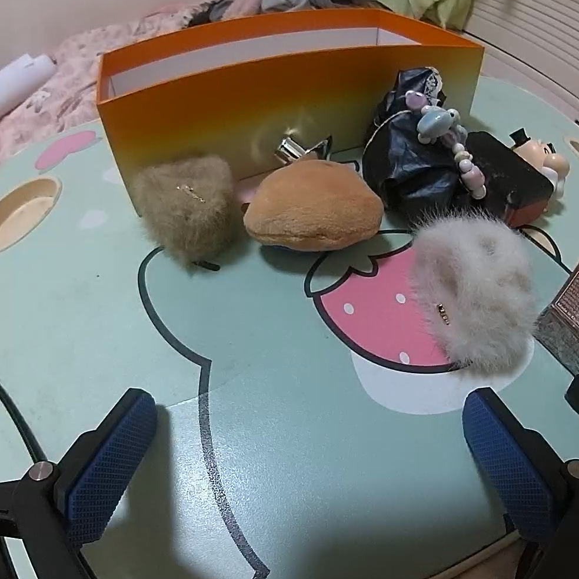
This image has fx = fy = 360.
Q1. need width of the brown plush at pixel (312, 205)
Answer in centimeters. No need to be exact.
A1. About 5 centimeters.

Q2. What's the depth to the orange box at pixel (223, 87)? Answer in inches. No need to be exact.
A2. 6 inches from the camera.

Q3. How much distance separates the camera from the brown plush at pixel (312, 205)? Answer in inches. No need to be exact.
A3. Somewhere near 5 inches.

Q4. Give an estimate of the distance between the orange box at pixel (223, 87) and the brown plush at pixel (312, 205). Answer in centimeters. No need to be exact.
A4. Straight line: 7 centimeters.

